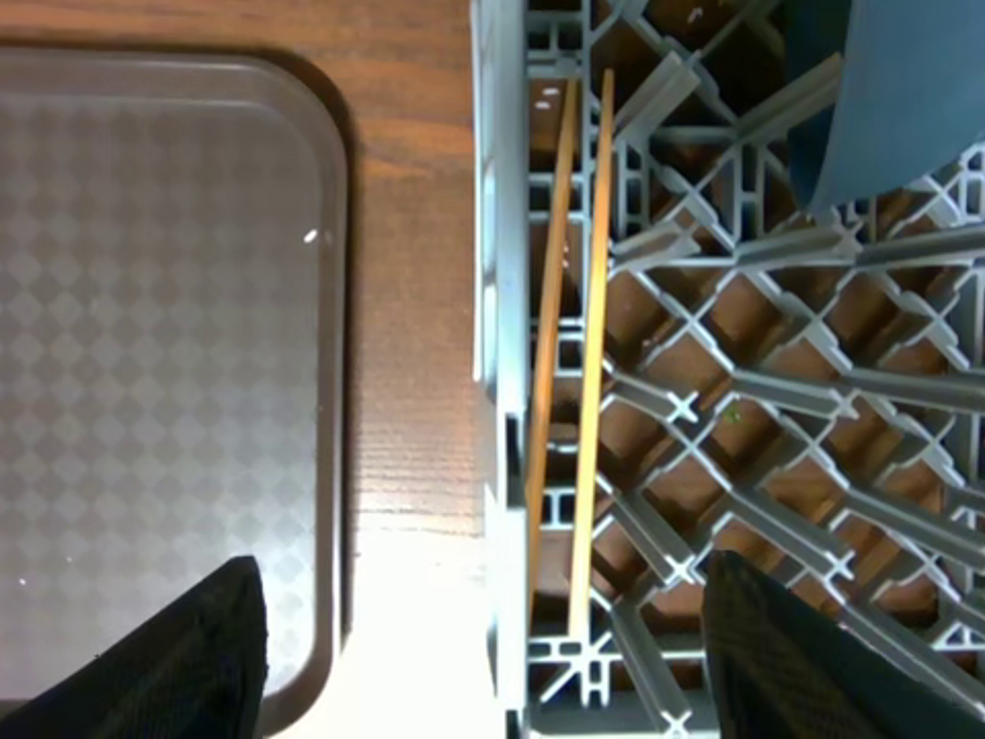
Q1. remaining TCP advance to the wooden chopstick at (596, 325)? Give it in mm.
A1. 187

Q2. gripper has to go right for the wooden chopstick at (596, 325)? Answer yes or no.
A2. yes

